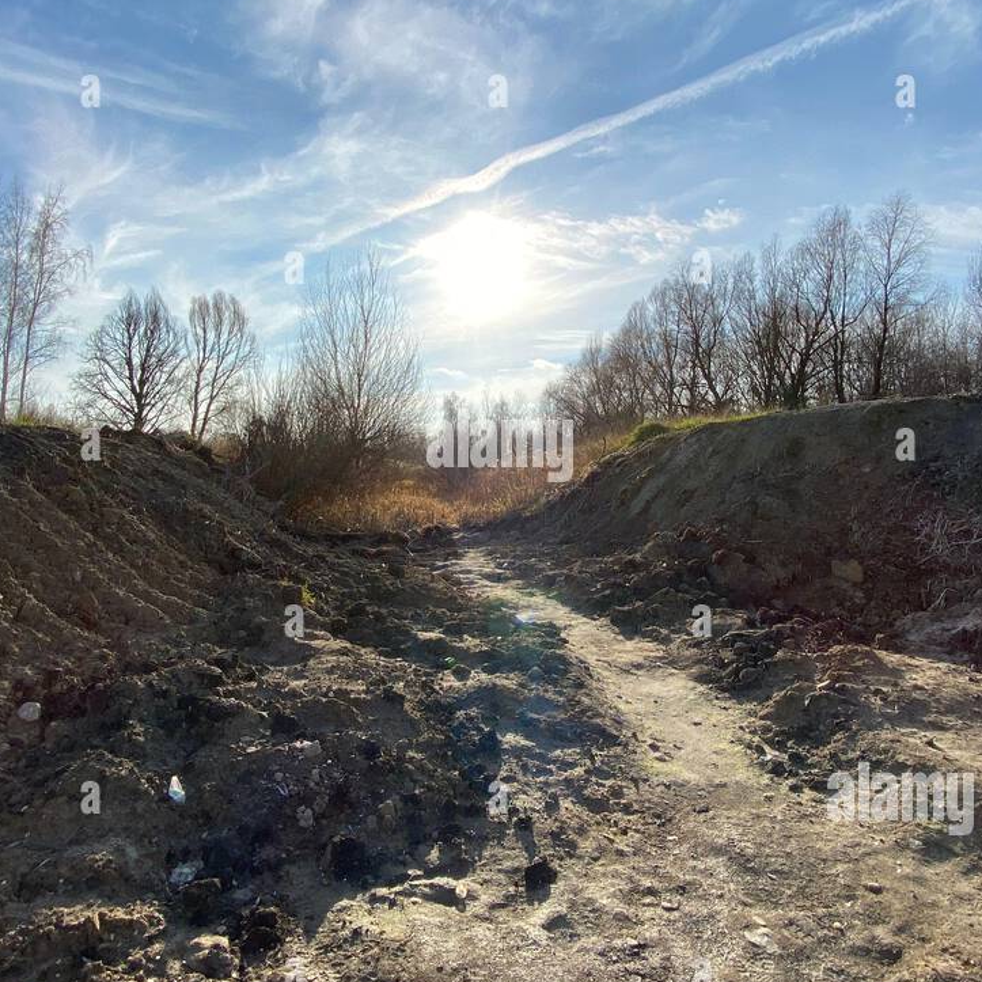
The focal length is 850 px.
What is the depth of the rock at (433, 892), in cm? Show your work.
Edge pixels: (407, 881), (468, 899)
Real size ≈ 31.1 cm
Size in the image = √((468 - 407)² + (899 - 881)²) = 64 px
Distance from the camera = focal length × real size / size in the image = 850 × 31.1 / 64 = 413.0 cm
